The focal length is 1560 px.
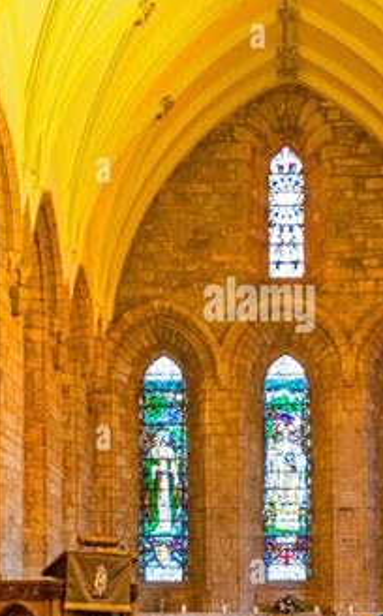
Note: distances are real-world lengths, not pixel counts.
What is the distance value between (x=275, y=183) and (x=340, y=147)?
1.57 meters

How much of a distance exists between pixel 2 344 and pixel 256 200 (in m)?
10.3

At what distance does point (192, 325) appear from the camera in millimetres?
28278

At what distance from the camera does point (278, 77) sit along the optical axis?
28.5 m

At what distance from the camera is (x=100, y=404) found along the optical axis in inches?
1088

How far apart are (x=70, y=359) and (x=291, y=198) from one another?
5.55m

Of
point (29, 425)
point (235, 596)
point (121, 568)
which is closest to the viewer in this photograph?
point (121, 568)

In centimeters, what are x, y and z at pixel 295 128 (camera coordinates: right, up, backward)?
(194, 333, -2911)

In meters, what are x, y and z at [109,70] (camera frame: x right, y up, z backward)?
(-1.21, 3.52, -23.36)

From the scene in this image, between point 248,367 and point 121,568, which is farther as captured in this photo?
point 248,367

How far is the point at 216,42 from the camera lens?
2643 centimetres

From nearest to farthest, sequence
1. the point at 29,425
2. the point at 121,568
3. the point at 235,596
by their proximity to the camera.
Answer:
the point at 121,568, the point at 29,425, the point at 235,596

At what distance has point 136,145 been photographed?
26.8 metres

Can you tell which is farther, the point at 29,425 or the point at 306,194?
the point at 306,194

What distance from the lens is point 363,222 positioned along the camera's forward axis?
28152 mm

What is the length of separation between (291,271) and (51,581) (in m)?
17.5

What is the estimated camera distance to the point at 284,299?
28282 mm

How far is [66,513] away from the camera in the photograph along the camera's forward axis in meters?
25.5

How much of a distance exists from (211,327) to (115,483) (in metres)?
3.27

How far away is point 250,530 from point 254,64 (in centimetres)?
831

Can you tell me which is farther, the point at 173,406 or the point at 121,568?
the point at 173,406

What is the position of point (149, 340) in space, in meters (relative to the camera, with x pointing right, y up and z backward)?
(-0.77, -0.60, -28.54)

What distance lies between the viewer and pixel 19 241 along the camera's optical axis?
20.1 m
